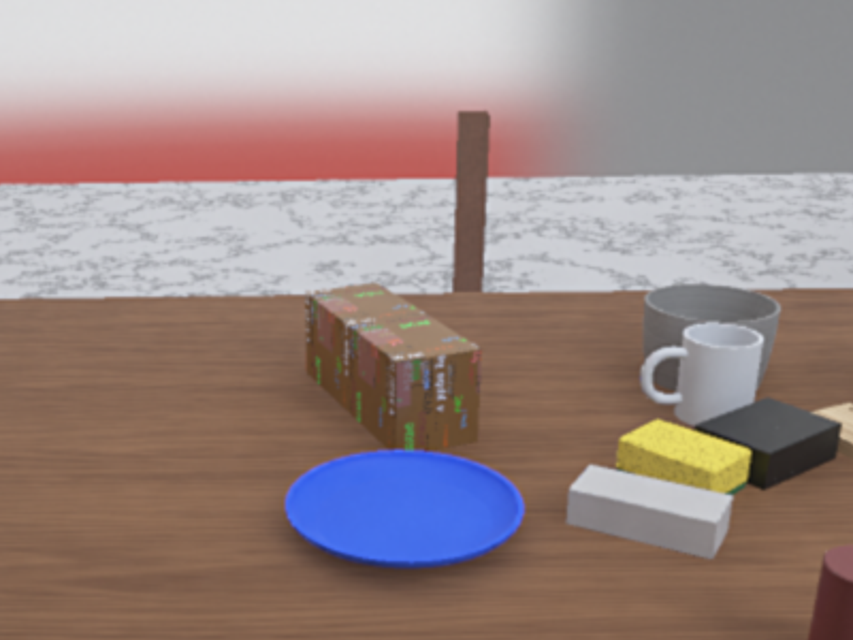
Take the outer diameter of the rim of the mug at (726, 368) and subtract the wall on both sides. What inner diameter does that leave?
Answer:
65 mm
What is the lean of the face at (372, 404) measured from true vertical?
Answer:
0 degrees
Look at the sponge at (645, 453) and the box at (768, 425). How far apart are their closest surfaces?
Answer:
6 mm
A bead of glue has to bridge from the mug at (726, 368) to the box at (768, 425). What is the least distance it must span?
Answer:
17 mm
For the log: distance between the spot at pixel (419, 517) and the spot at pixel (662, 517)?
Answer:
188 mm
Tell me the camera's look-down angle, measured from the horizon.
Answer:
18 degrees
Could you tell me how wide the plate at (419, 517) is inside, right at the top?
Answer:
182 mm
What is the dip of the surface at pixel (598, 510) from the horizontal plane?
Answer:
90 degrees
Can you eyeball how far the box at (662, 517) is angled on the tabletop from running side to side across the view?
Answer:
26 degrees
